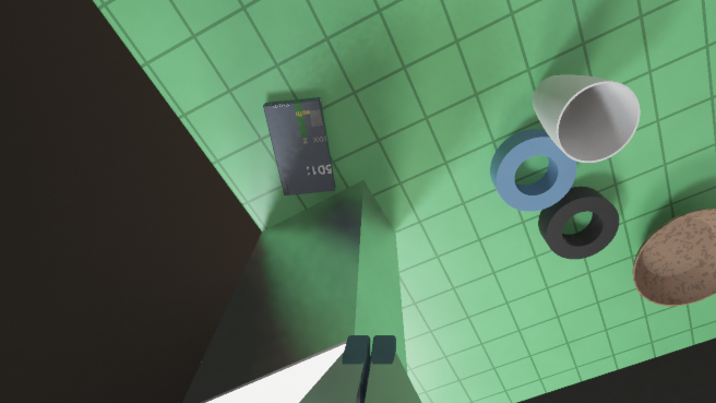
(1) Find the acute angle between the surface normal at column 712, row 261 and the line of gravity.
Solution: approx. 41 degrees
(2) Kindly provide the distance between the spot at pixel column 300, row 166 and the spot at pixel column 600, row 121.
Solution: approx. 20.7 cm
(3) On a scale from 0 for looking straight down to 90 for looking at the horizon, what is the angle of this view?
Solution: approx. 26 degrees
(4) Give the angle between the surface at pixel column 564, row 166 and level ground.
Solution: approx. 0 degrees
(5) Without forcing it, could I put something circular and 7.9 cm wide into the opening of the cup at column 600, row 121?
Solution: no
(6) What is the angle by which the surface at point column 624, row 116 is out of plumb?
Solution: approx. 4 degrees
